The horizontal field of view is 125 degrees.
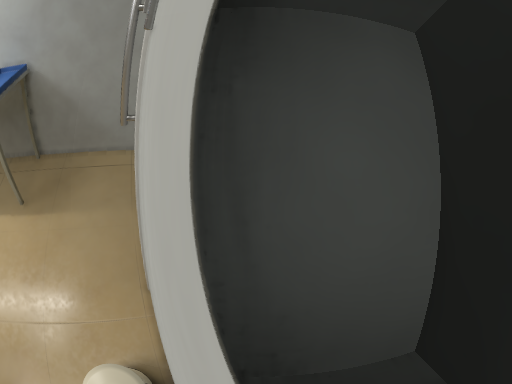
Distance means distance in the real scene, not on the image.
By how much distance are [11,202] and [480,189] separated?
2.090 m

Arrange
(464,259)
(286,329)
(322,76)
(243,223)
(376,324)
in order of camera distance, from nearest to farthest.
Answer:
(464,259) < (376,324) < (322,76) < (286,329) < (243,223)

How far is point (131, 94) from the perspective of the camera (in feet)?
4.861

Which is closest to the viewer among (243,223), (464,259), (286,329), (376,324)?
(464,259)

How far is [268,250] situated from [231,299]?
136 millimetres

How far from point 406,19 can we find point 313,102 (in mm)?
80

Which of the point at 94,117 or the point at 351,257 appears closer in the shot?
the point at 351,257

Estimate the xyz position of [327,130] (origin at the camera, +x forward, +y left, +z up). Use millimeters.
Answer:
(134, -43, 37)

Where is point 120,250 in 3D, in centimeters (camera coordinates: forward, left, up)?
(121.3, 80.7, -34.8)

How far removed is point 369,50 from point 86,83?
1.849 meters

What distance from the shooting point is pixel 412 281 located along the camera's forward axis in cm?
8.8

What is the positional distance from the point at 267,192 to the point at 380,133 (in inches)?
4.47

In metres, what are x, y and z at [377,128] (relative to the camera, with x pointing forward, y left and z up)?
(0.104, -0.060, 0.032)

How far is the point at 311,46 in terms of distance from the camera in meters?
0.137

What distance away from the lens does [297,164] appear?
162mm

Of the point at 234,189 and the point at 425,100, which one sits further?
the point at 234,189

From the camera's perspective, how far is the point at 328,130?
0.134 meters

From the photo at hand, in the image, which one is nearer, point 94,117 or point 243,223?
point 243,223

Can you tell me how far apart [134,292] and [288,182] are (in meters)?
1.261

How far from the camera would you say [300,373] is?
163 mm

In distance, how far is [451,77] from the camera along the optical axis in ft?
0.214

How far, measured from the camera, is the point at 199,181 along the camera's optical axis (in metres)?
0.388

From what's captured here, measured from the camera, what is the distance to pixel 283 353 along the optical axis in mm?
186
